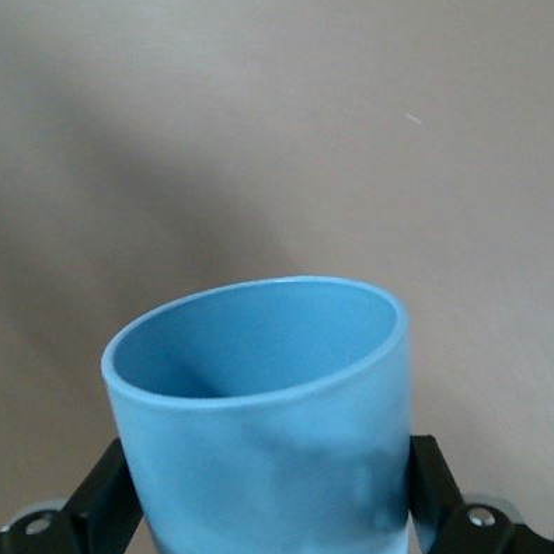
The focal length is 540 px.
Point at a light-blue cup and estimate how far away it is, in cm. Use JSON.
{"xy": [262, 484], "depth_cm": 11.3}
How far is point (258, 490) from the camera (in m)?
0.113
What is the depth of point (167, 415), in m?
0.110
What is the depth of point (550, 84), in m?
0.298
